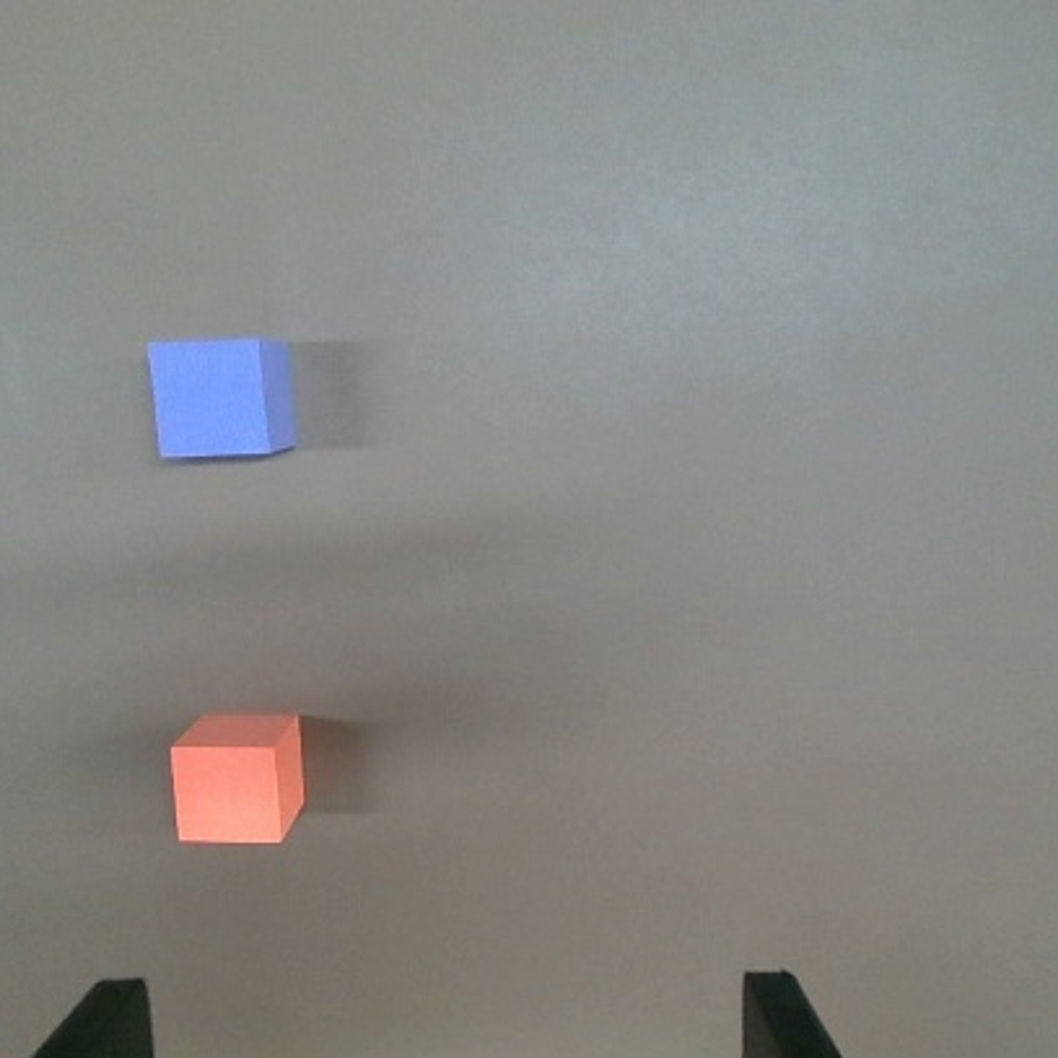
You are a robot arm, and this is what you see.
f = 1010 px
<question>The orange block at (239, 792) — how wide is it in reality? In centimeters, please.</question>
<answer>About 7.4 centimeters</answer>
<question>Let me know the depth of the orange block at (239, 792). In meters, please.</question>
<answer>About 0.588 meters</answer>
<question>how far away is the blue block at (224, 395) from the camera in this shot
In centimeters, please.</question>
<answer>About 52.6 centimeters</answer>
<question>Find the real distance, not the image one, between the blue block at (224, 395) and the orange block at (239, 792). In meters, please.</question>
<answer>About 0.227 meters</answer>
